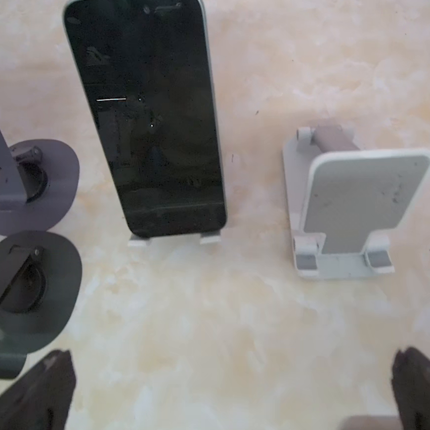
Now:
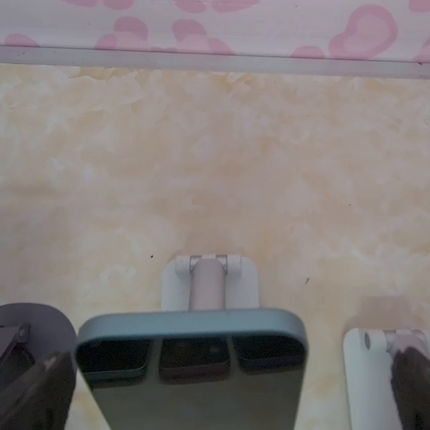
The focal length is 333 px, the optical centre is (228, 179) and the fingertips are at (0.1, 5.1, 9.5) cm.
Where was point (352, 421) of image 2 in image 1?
[288, 198]
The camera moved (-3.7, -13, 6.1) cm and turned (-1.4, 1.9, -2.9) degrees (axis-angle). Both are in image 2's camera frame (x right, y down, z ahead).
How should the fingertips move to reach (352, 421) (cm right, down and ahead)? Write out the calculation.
In image 1: (288, 198)
Lens distortion: small
Without the rotation = (288, 198) rotated by (1.4, -1.9, 2.9) degrees = (276, 192)
Disparity in y = 192 - 421 = -229 px
Pixels from centre = 192 - 179 = 13 px
Depth = (focal length × move down - pixels from centre × move ahead) / disparity = (333 × (-13) - 13 × 6.1) / (-229) = (-4329 - 79.3) / (-229) = -4408.3 / (-229) = 19.3 cm
Right of the camera ≈ 7.2 cm
Down from the camera ≈ 13.1 cm
Offset = (right, down, depth) - fingertips = (7.2, 13.1, 19.3) - (0.1, 5.1, 9.5) = (7.1, 8.0, 9.8) cm
Is that point where the fingertips would close? no
